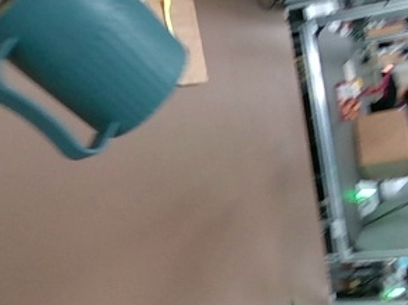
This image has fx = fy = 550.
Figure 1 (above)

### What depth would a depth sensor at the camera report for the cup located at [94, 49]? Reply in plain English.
The range from the camera to the cup located at [94, 49] is 10.8 inches.

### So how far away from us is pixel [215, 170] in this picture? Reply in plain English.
The distance from the camera to pixel [215, 170] is 44.6 inches.

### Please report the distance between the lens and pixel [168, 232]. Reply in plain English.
The camera's distance to pixel [168, 232] comes out to 35.5 inches.

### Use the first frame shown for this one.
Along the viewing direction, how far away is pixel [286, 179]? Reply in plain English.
Looking through the camera, pixel [286, 179] is about 66.4 inches away.

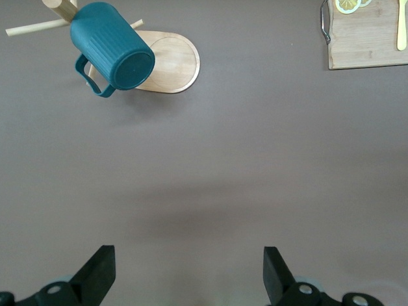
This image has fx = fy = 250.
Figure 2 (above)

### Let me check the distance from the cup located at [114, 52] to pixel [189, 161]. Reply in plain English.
The vector from the cup located at [114, 52] to pixel [189, 161] has a length of 13.8 inches.

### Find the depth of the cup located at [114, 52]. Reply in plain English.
From where the picture was taken, the cup located at [114, 52] is about 13.0 inches away.

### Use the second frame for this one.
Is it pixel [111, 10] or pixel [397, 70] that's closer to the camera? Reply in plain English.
In the depth comparison of pixel [111, 10] and pixel [397, 70], the closer one is pixel [111, 10].

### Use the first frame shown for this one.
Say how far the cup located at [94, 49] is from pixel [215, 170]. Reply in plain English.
The estimated distance from pixel [215, 170] to the cup located at [94, 49] is 34.1 inches.

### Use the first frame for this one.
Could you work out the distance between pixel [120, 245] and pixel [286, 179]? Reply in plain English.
A straight line from pixel [120, 245] to pixel [286, 179] would be 39.4 inches long.

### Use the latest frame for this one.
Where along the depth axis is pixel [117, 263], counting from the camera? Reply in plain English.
Along the camera's viewing axis, pixel [117, 263] is 25.9 inches out.

